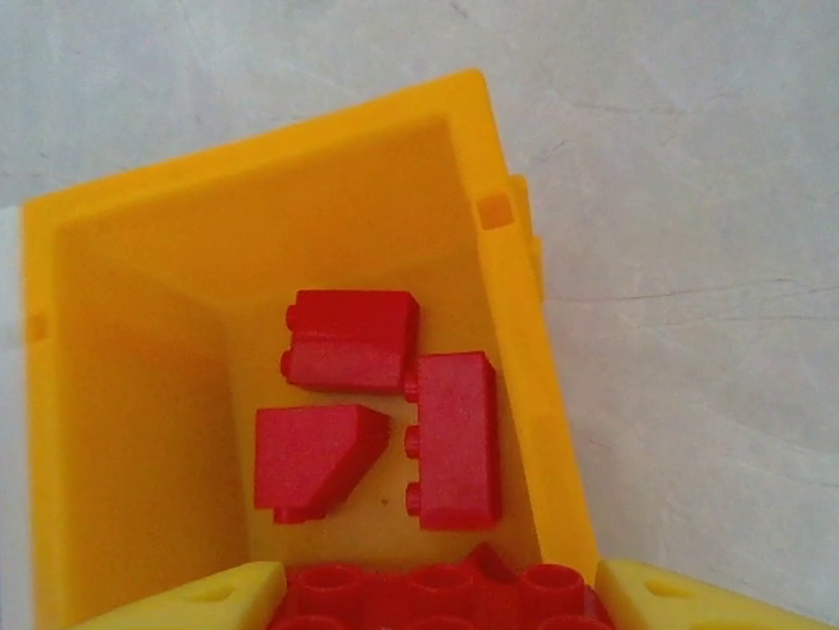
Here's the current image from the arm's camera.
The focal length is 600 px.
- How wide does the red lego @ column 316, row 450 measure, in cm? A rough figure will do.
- Just about 4 cm.
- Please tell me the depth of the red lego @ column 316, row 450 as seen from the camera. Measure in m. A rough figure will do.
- Maybe 0.17 m.
